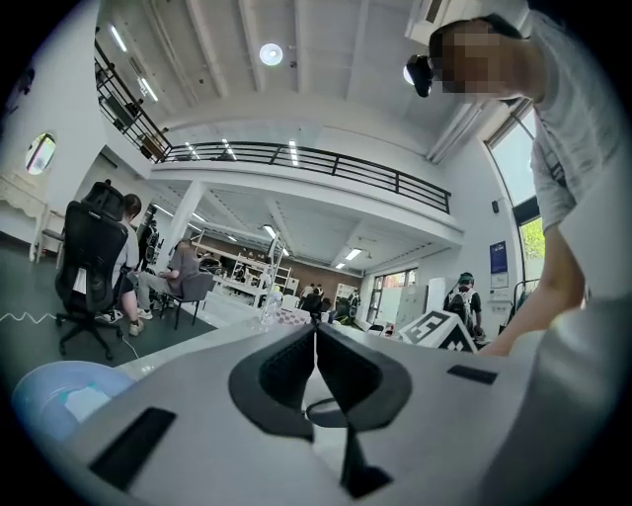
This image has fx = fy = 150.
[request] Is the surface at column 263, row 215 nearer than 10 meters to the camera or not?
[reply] yes
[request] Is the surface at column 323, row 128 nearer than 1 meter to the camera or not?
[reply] no
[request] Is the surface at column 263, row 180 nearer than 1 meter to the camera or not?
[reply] no
